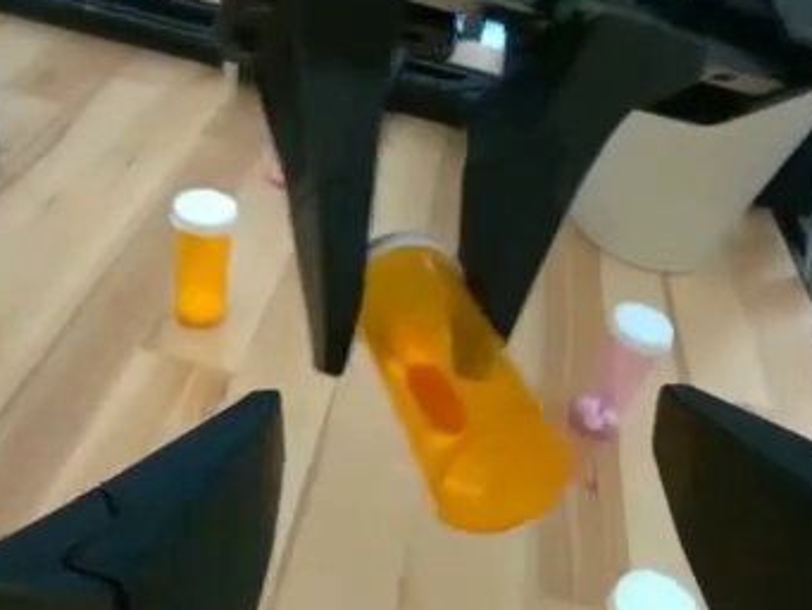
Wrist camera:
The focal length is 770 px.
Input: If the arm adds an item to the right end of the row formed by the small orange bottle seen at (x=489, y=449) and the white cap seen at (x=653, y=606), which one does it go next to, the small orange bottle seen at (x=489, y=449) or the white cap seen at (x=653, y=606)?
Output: the white cap
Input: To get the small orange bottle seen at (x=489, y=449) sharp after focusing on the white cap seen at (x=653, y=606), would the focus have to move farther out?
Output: no
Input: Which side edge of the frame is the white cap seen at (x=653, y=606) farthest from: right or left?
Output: left
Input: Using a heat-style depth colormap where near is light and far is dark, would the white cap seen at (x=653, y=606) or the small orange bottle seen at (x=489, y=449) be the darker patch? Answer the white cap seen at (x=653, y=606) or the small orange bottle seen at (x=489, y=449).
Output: the white cap
